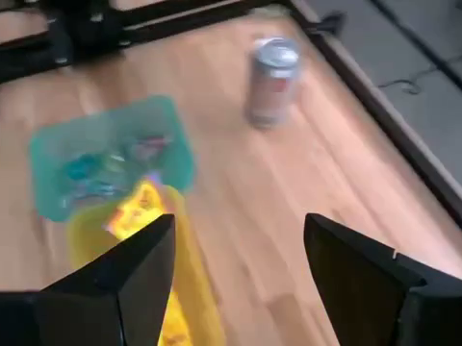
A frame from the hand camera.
[request] How big is the gap between the gripper tips and the teal bin at pixel x=94, y=153 in centimeters?
[reply] Approx. 37.6 cm
[request] The silver can closer than 20 cm to the fingertips?
[reply] No
[request] For the yellow bin at pixel x=91, y=240, what's the left/right correction for the gripper in centimeters?
[reply] Left 15.2 cm
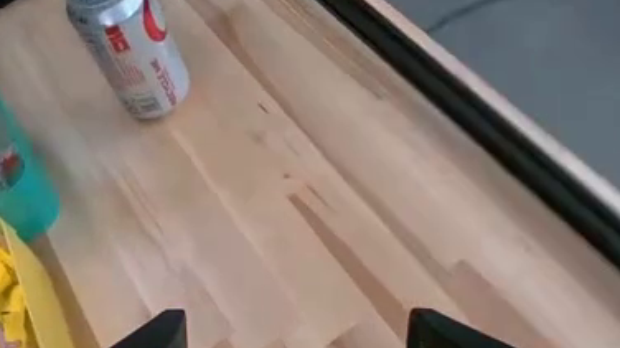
[request] How big is the gap between the gripper tips and the silver can in centimeters?
[reply] Approx. 34.2 cm
